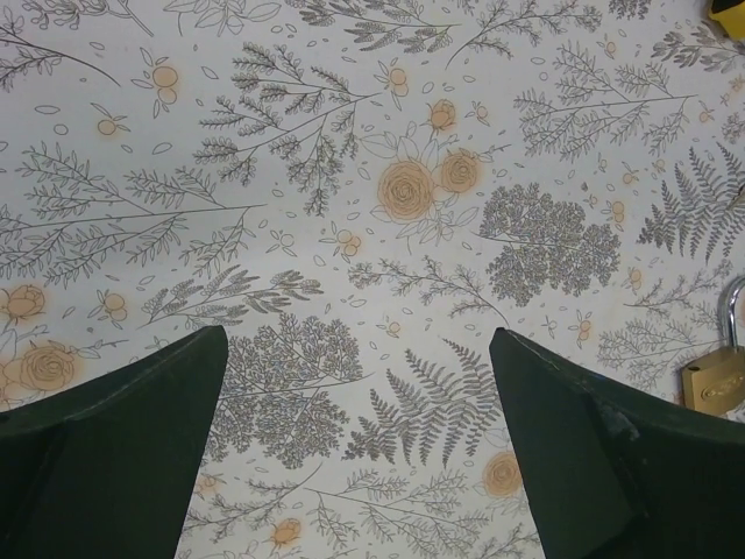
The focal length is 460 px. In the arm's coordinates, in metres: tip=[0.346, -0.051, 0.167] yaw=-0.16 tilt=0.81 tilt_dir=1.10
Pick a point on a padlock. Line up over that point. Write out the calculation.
Padlock: pixel (715, 377)
Where the gripper would land: (288, 286)
Offset right in the image ≈ 0.366 m
Offset up in the image ≈ -0.089 m
Image right, in the arm's axes = (cos(yaw), sin(yaw)) = (cos(-0.16), sin(-0.16)) = (0.987, -0.159)
Image up, in the arm's axes = (-sin(yaw), cos(yaw)) = (0.159, 0.987)
Move = offset right · image right + offset up · image up = 0.366 · (0.987, -0.159) + (-0.089) · (0.159, 0.987) = (0.347, -0.146) m
Target = tip + move = (0.346, -0.051) + (0.347, -0.146) = (0.693, -0.197) m
Distance to move = √(0.347² + (-0.146)²) = 0.376 m
Lined up before moving (within 0.02 m)? 0.376 ≥ 0.02, so no
